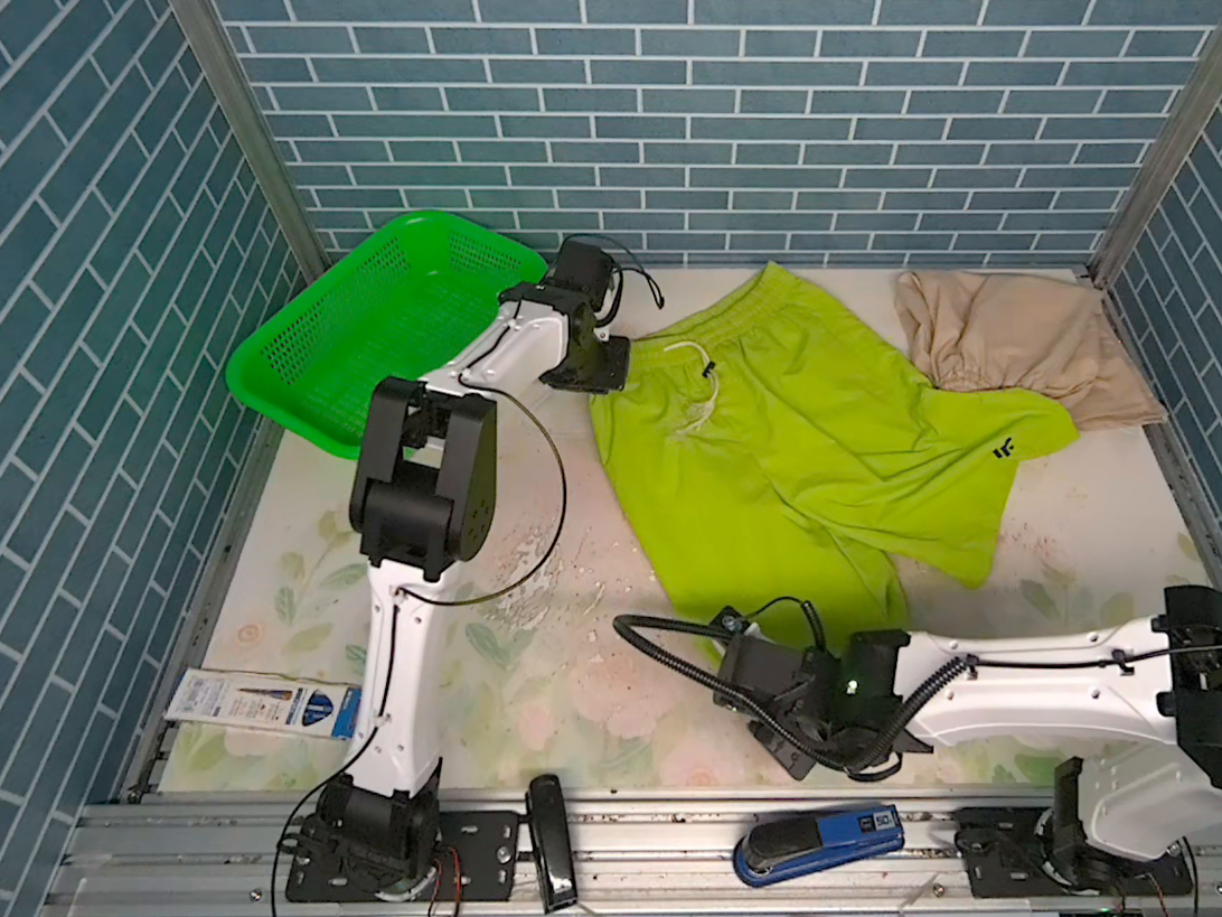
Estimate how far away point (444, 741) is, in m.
0.83
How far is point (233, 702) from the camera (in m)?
0.83
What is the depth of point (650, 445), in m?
1.02
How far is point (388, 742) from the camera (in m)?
0.64
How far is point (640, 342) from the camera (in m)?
1.15
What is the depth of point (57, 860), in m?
0.75
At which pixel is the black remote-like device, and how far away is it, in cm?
(544, 805), 74.6 cm
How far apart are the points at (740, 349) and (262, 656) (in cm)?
66.6
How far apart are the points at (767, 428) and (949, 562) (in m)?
0.26
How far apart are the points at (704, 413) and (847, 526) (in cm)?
22.3
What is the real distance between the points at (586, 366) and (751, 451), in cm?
24.2
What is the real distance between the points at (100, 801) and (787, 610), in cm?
69.8
